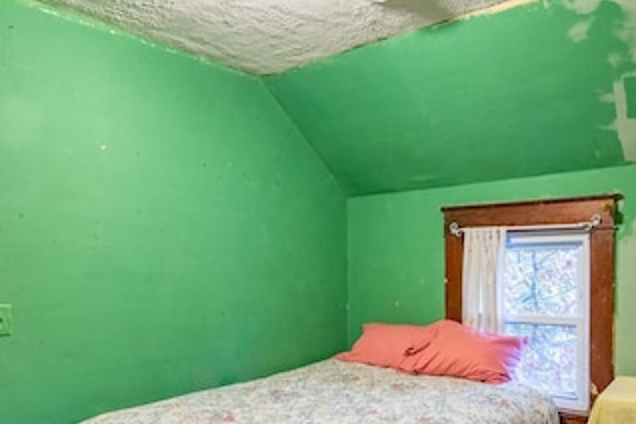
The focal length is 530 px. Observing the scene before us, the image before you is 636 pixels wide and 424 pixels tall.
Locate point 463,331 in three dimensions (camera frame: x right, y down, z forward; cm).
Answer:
(85, 70, 297)

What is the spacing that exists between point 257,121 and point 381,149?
2.50ft

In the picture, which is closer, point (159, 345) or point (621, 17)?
point (621, 17)

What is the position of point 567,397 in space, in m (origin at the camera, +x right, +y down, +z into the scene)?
(1.40, 1.04, 2.79)

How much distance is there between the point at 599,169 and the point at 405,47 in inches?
48.1

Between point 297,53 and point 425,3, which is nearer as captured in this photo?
point 425,3

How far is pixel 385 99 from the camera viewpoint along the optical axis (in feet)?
9.78

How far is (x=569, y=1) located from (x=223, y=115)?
176 centimetres

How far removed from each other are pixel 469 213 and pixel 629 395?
1.36m

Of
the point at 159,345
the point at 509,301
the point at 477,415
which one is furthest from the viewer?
the point at 509,301

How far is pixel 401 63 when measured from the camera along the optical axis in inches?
108

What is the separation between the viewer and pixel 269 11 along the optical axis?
2.38 meters

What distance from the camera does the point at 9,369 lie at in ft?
6.94

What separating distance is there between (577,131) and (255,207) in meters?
1.78

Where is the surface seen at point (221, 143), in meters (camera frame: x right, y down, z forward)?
(-0.52, -0.36, 3.01)

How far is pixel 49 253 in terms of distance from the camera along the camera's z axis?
2.29m

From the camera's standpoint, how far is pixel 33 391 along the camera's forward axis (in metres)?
2.17

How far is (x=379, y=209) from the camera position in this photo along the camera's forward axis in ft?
12.1

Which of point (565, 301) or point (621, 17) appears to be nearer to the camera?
point (621, 17)

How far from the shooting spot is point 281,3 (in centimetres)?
231

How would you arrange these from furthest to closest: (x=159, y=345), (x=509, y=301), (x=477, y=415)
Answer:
(x=509, y=301), (x=159, y=345), (x=477, y=415)

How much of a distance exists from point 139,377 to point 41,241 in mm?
751

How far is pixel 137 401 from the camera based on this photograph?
246cm
